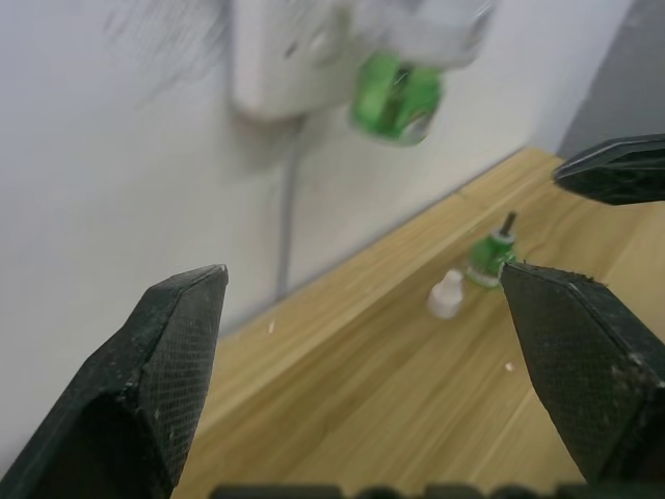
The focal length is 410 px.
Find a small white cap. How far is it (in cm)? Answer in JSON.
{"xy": [447, 295], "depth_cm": 35.8}
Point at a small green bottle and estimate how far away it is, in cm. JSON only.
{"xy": [398, 94], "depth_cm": 19.2}
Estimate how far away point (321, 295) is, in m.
0.369
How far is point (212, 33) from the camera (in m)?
0.201
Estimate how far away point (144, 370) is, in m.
0.062
